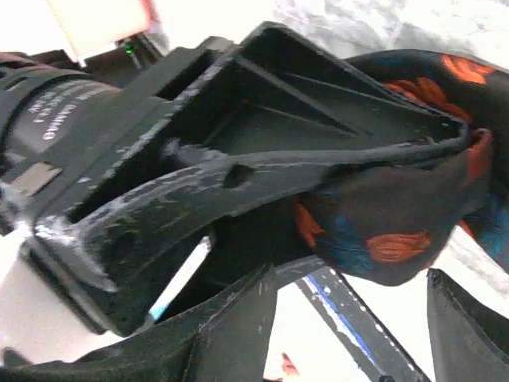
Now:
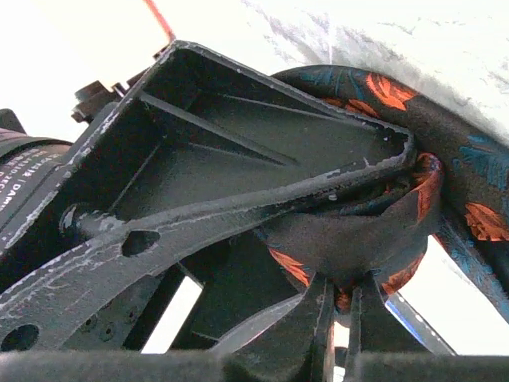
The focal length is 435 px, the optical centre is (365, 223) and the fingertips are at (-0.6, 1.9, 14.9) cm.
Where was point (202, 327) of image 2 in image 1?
[216, 275]
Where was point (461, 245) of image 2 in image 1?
[500, 221]
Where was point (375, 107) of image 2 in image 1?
[446, 84]
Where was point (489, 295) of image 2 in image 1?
out of view
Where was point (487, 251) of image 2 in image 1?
out of view
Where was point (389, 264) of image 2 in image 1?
[435, 224]
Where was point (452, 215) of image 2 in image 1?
[502, 187]
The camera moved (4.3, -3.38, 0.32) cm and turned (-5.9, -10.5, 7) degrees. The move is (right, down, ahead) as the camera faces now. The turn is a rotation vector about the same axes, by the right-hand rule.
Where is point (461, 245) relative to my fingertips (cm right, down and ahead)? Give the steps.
In image 1: (500, 221)
Lens distortion: small
Corrected for the turn = (500, 221) rotated by (5.9, 10.5, -7) degrees = (591, 151)
Shift in x = 591 - 461 = 130 px
Pixels from centre = 591 - 365 = 226 px
Depth = (focal length * move right - pixels from centre * move ahead) / shift = (435 * 4.3 - 226 * 0.32) / 130 = (1870.5 - 72.32) / 130 = 1798.18 / 130 = 13.8 cm
Right of the camera = (x - centre x) * depth / focal length = (461 - 365) * 13.8 / 435 = 3.0 cm
Down from the camera = (y - centre y) * depth / focal length = (245 - 223) * 13.8 / 435 = 0.7 cm
From the fingertips = (right, down, depth) - fingertips = (3.0, 0.7, 13.8) - (-0.6, 1.9, 14.9) = (3.6, -1.2, -1.1) cm
Is that point where the fingertips would close? maybe
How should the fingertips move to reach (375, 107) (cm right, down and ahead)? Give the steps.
In image 1: (446, 84)
Lens distortion: small
Corrected for the turn = (446, 84) rotated by (5.9, 10.5, -7) degrees = (515, 9)
Shift in x = 515 - 375 = 140 px
Pixels from centre = 515 - 365 = 150 px
Depth = (focal length * move right - pixels from centre * move ahead) / shift = (435 * 4.3 - 150 * 0.32) / 140 = (1870.5 - 48) / 140 = 1822.5 / 140 = 13.0 cm
Right of the camera = (x - centre x) * depth / focal length = (375 - 365) * 13.0 / 435 = 0.3 cm
Down from the camera = (y - centre y) * depth / focal length = (107 - 223) * 13.0 / 435 = -3.5 cm
From the fingertips = (right, down, depth) - fingertips = (0.3, -3.5, 13.0) - (-0.6, 1.9, 14.9) = (0.9, -5.4, -1.9) cm
Is that point where the fingertips would close? no
